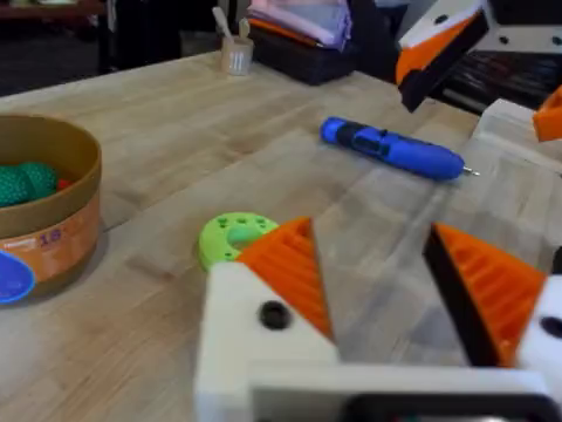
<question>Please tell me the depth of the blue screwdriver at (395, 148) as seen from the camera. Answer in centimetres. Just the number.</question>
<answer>61.2</answer>
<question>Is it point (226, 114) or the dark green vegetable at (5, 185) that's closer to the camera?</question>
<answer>dark green vegetable at (5, 185)</answer>
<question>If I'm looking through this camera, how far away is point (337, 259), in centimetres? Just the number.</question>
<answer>44.2</answer>
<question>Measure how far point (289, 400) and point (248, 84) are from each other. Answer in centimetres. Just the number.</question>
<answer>76.2</answer>
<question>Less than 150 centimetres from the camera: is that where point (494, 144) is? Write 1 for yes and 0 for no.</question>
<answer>1</answer>
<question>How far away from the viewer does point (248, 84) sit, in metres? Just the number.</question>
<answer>0.797</answer>
